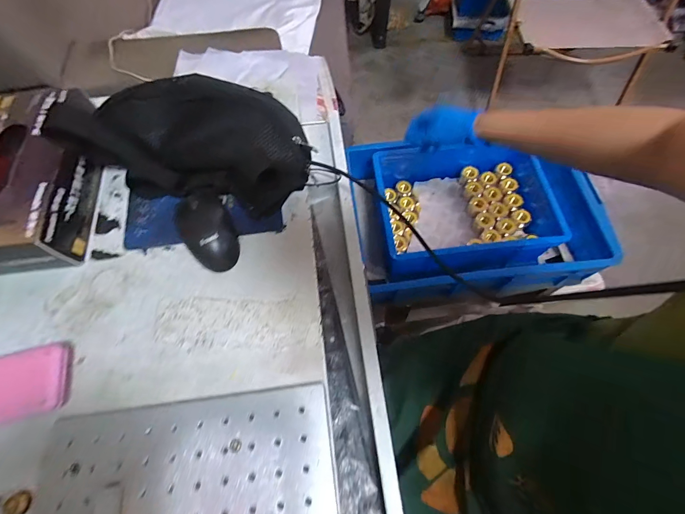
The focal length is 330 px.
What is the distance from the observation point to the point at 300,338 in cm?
35.3

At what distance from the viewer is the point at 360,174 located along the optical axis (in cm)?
78.8

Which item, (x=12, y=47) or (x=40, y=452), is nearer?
(x=40, y=452)

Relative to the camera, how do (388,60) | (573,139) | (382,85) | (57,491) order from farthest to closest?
(388,60), (382,85), (573,139), (57,491)

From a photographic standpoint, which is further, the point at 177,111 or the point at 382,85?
the point at 382,85

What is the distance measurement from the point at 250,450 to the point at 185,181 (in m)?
0.32

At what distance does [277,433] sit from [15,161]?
41.8 cm

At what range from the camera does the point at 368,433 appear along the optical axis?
14.66 inches

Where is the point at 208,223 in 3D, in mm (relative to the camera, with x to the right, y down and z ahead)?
(-161, -40, 393)

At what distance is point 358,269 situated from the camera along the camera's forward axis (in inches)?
16.69

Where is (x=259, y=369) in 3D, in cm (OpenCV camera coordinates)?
(-8.7, 11.8, 34.3)

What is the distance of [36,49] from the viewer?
675mm

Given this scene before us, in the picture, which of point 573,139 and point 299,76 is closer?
point 573,139

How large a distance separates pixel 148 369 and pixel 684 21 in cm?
250.0

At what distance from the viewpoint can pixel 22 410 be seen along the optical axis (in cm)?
30.8

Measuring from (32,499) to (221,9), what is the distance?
135.7cm

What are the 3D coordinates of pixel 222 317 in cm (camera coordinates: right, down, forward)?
(-13.5, 6.7, 36.7)

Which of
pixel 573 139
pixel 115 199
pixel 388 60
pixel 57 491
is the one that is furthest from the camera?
pixel 388 60

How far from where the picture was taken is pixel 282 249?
15.68 inches

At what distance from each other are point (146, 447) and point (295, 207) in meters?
0.30

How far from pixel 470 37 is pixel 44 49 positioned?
5.265 feet

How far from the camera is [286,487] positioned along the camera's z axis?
297 mm

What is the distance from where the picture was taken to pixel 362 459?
0.36 metres
